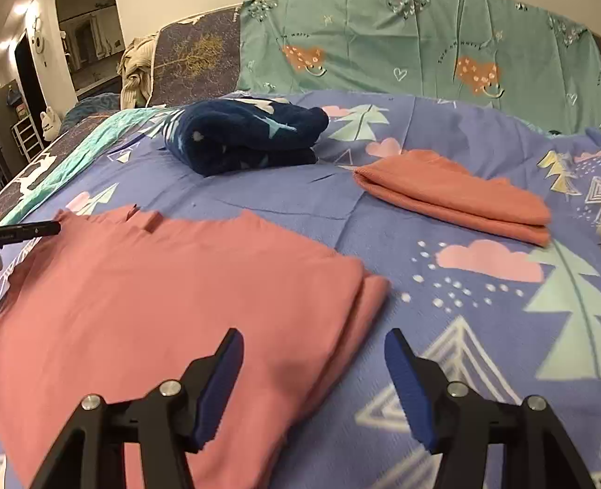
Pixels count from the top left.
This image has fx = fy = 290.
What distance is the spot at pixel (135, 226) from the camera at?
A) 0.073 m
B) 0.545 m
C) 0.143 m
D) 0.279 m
D
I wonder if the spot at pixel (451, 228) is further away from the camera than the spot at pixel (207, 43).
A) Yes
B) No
B
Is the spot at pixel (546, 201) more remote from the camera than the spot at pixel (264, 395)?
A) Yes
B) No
A
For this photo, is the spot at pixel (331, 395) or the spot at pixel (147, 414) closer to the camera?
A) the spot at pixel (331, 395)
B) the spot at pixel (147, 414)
B
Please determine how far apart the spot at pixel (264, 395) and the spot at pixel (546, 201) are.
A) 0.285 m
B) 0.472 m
B
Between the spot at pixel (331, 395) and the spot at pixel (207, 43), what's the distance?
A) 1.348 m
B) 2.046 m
A
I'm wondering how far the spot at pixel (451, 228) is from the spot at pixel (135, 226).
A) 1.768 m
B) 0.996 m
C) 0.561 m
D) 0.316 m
D
